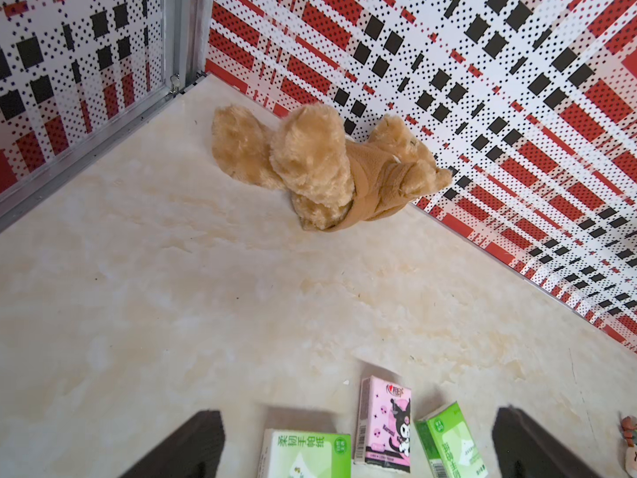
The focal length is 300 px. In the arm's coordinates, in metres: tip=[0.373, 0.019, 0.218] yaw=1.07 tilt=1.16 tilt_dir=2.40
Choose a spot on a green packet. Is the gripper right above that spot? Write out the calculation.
Green packet: at (304, 462)
Going straight down, the gripper lands at: (234, 461)
Error right in the image ~ 0.050 m
Error up in the image ~ 0.000 m
Image right, in the arm's axes = (cos(yaw), sin(yaw)) = (cos(1.07), sin(1.07)) = (0.480, 0.877)
Image up, in the arm's axes = (-sin(yaw), cos(yaw)) = (-0.877, 0.480)
Move = error right * image right + error up * image up = 0.050 * (0.480, 0.877) + 0.000 * (-0.877, 0.480) = (0.024, 0.044) m
Goal = tip + move = (0.373, 0.019) + (0.024, 0.044) = (0.397, 0.063) m
Length of the move = sqrt(0.024**2 + 0.044**2) = 0.050 m
Lined up (within 0.02 m)? 0.050 >= 0.02, so no
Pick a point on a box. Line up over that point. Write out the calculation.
Box: at (383, 433)
Going straight down, the gripper lands at: (234, 461)
Error right in the image ~ 0.127 m
Error up in the image ~ 0.024 m
Image right, in the arm's axes = (cos(yaw), sin(yaw)) = (cos(1.07), sin(1.07)) = (0.480, 0.877)
Image up, in the arm's axes = (-sin(yaw), cos(yaw)) = (-0.877, 0.480)
Move = error right * image right + error up * image up = 0.127 * (0.480, 0.877) + 0.024 * (-0.877, 0.480) = (0.040, 0.123) m
Goal = tip + move = (0.373, 0.019) + (0.040, 0.123) = (0.413, 0.142) m
Length of the move = sqrt(0.040**2 + 0.123**2) = 0.129 m
Lined up already (within 0.02 m)? 0.129 >= 0.02, so no
